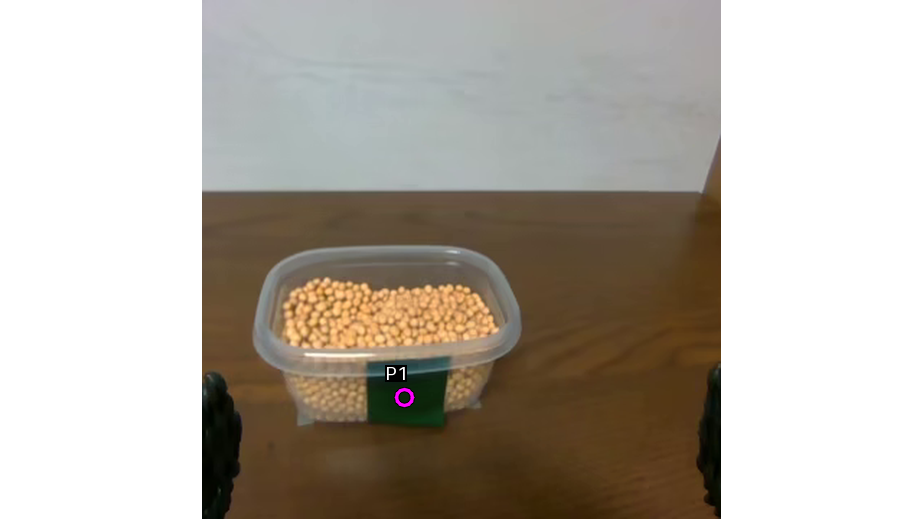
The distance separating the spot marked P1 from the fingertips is 19 centimetres.
